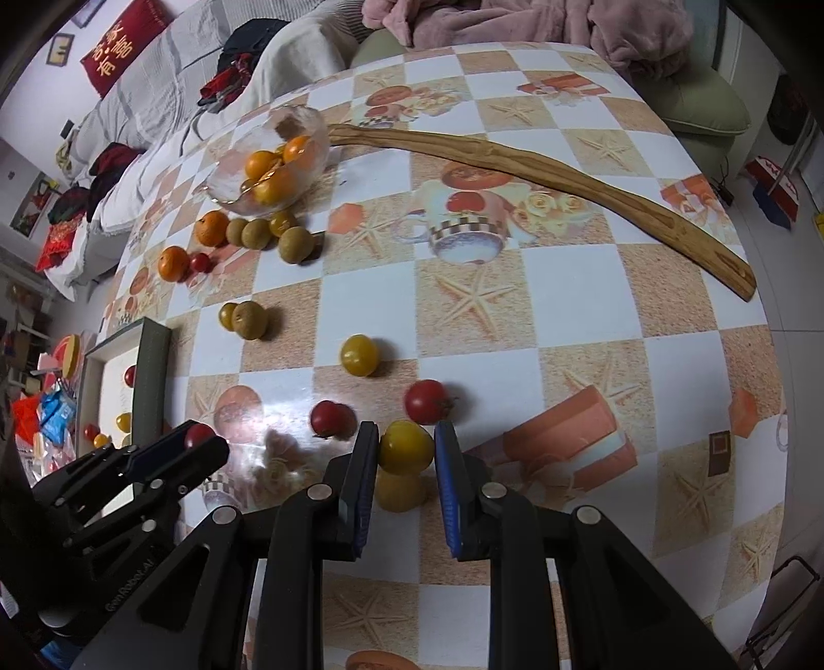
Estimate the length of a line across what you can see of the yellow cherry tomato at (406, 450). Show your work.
Actual span ≈ 2.0 cm
Endpoints: (404, 475), (409, 420)
Span in the image = sqrt((409 - 404)^2 + (475 - 420)^2) = 55 px
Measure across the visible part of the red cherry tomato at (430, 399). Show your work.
Actual span ≈ 2.2 cm
Endpoints: (406, 412), (447, 391)
Span in the image = sqrt((447 - 406)^2 + (412 - 391)^2) = 46 px
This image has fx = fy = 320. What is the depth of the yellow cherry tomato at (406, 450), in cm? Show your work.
Depth = focal length * actual span / span in the image = 320 * 2.0 / 55 = 11.6 cm
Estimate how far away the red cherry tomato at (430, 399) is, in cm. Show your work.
Depth = focal length * actual span / span in the image = 320 * 2.2 / 46 = 15.3 cm
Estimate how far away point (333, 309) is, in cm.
20.1
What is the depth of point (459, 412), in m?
0.162
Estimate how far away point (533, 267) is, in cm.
17.2
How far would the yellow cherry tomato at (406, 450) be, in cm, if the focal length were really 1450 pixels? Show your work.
Depth = focal length * actual span / span in the image = 1450 * 2.0 / 55 = 52.7 cm
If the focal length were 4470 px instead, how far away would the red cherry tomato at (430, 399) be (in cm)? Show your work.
Depth = focal length * actual span / span in the image = 4470 * 2.2 / 46 = 213.8 cm
